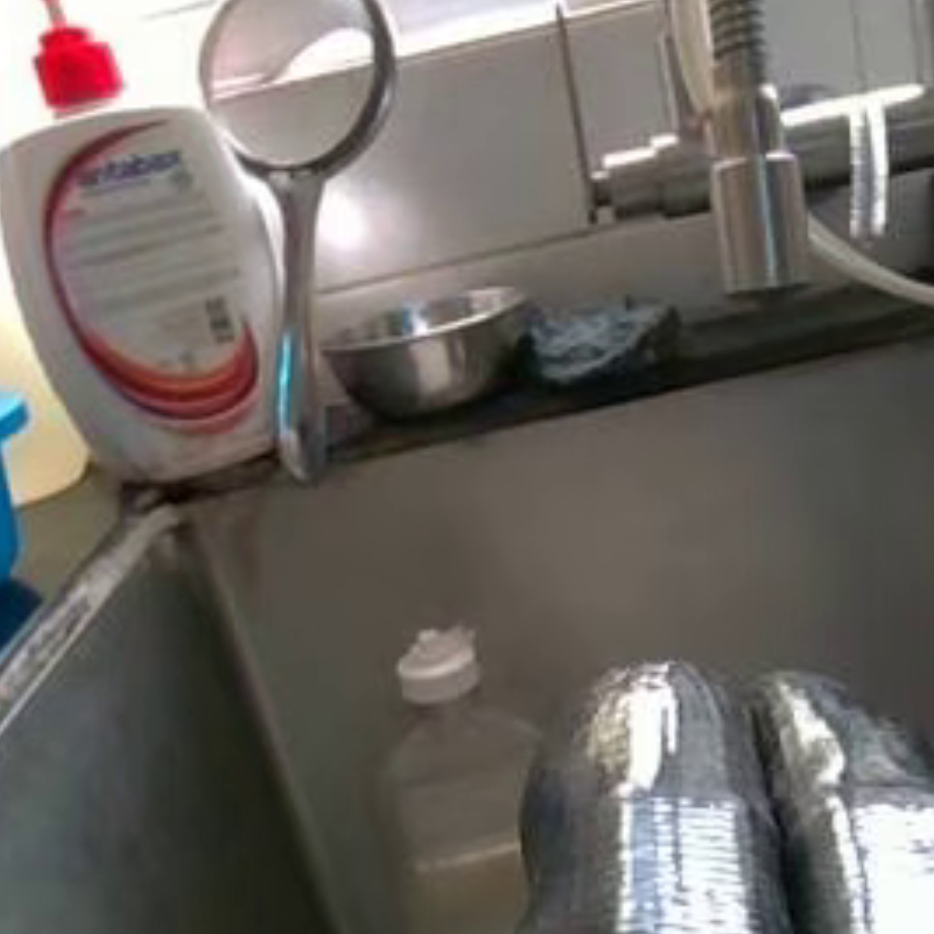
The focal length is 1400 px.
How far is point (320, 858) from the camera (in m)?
0.590
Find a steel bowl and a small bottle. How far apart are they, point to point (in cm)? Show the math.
Steel bowl: at (428, 358), depth ≈ 52.6 cm
Small bottle: at (460, 764), depth ≈ 51.3 cm
Offset in the image plane ≈ 15.3 cm
Depth offset = 52.6 - 51.3 = 1.3 cm
Straight-line distance = √(offset in the image plane² + depth offset²) = √(15.3² + 1.3²) = 15.4 cm
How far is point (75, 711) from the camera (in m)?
0.408
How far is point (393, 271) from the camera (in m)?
0.565
